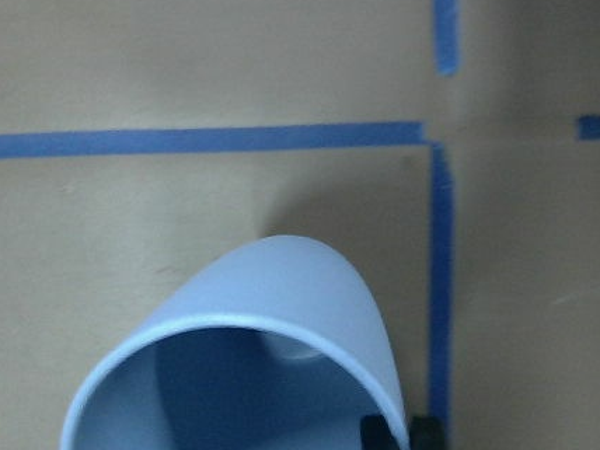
Between pixel x=376, y=446 and pixel x=337, y=119, the object deeper in the scene is pixel x=337, y=119.
Going straight from pixel x=376, y=446 to pixel x=132, y=157 covers 7.0 inches.
The camera is separated from pixel x=262, y=440 by 8.5 inches.
Along the camera's viewing axis, pixel x=505, y=429 is 11.2 inches out.
In camera coordinates, pixel x=86, y=101 has a depth of 10.8 inches.
From the lens, pixel x=400, y=217 is about 10.7 inches away.
